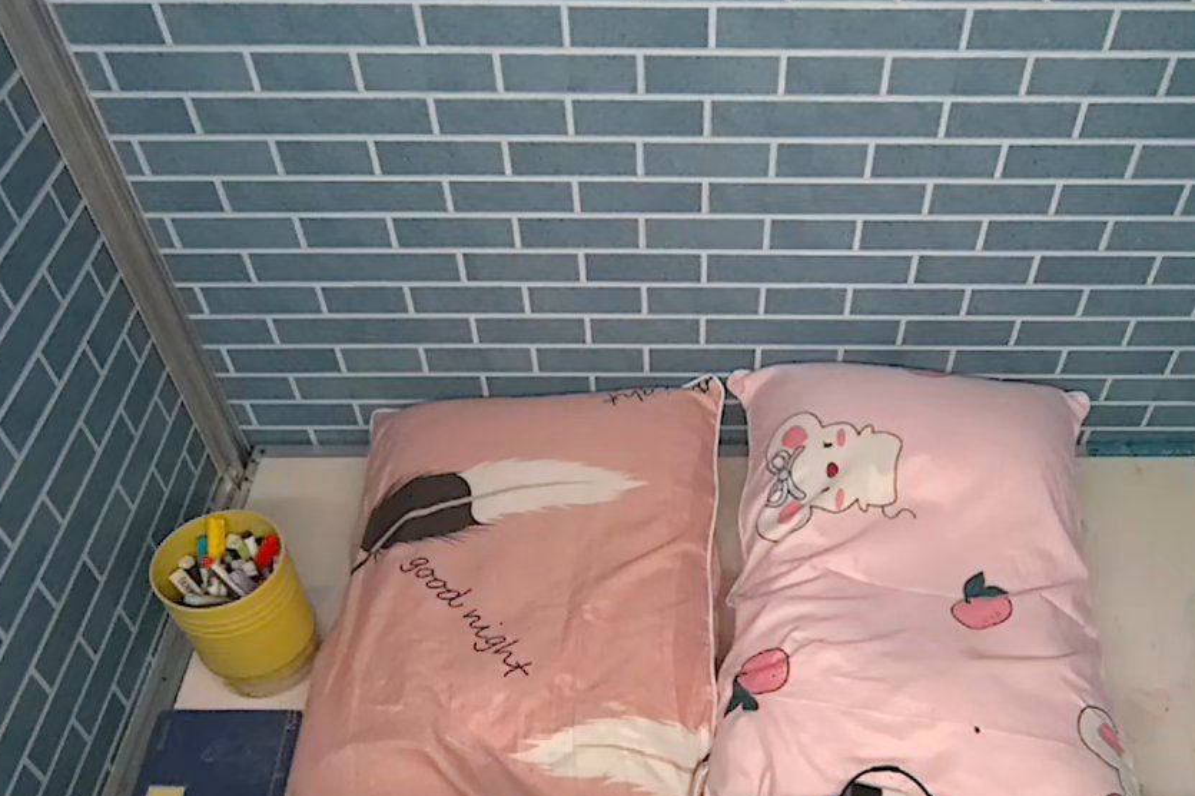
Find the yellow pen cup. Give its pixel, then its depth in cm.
(228, 576), 94.5 cm
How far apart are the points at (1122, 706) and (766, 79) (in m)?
0.677
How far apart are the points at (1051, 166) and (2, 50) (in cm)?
91.7
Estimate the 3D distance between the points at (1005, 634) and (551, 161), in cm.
60.4
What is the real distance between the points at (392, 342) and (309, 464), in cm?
19.9
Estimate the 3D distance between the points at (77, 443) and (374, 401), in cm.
32.5
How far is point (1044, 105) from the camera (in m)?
0.951
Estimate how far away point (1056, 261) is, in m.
1.081
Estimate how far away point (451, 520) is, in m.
1.066
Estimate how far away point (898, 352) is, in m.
1.172
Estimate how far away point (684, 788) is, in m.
0.885
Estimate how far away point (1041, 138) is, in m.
0.972
